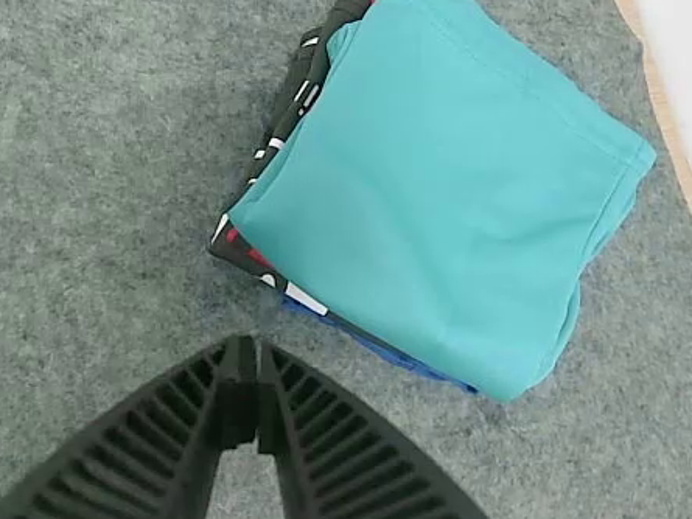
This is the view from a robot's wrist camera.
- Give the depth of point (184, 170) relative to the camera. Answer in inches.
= 13.1
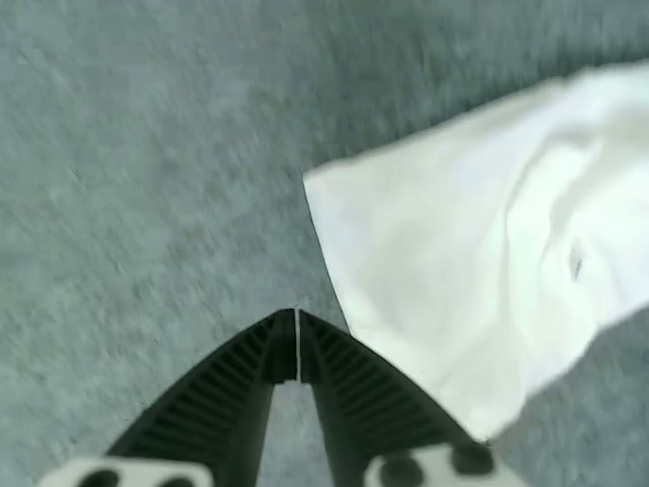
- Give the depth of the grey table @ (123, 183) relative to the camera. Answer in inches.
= 9.2
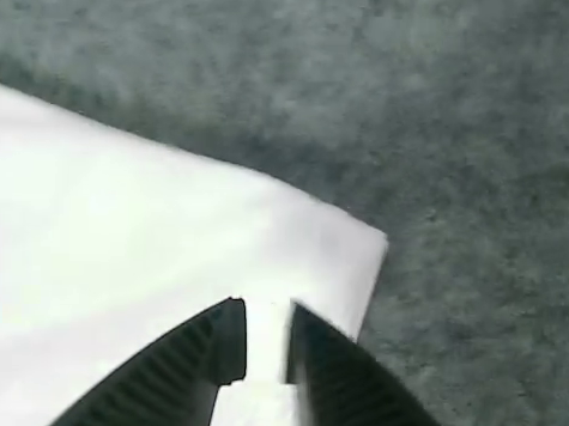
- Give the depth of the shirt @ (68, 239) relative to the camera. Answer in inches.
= 7.3
